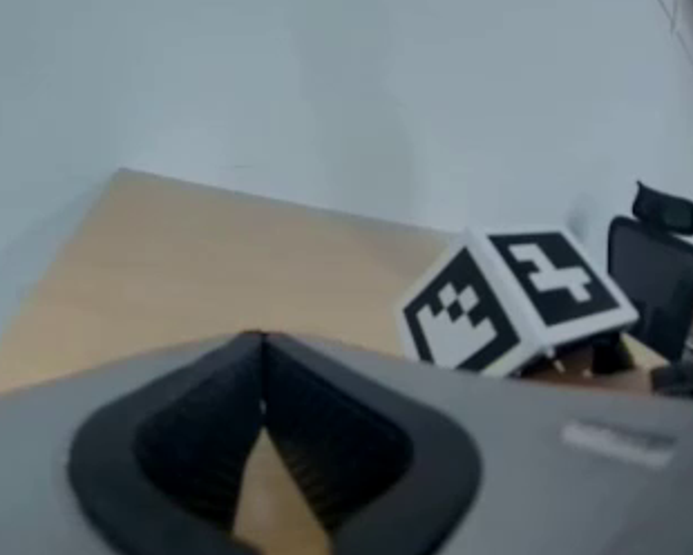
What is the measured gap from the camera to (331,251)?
1.961 ft

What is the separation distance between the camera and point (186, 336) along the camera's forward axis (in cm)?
28.9

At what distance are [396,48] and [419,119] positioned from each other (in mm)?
194

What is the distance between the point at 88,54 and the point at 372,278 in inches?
26.65

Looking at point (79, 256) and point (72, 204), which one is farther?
point (72, 204)

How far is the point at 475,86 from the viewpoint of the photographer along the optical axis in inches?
33.80

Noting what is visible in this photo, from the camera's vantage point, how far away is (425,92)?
0.80m

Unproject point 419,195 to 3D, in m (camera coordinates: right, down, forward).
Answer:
(0.206, -0.217, 0.943)

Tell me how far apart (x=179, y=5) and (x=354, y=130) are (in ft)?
1.59

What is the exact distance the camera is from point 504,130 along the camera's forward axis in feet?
3.24

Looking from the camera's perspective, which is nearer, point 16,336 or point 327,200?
point 16,336

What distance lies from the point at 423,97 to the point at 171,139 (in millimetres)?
635

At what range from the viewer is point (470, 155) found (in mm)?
966

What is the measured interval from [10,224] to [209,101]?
0.54 meters

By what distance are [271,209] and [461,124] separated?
0.60 metres

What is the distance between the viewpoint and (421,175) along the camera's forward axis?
914 mm

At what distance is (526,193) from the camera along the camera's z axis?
1177 mm

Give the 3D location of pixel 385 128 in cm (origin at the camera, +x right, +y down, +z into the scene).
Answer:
(11.0, -35.6, 79.3)

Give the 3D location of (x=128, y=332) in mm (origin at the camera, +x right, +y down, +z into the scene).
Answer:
(-182, 58, 260)

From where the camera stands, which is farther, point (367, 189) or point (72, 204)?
point (367, 189)

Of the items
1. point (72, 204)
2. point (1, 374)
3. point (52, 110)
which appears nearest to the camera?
point (1, 374)

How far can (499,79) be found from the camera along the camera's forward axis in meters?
0.89

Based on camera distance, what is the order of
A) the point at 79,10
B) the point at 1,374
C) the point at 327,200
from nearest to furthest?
the point at 1,374, the point at 79,10, the point at 327,200
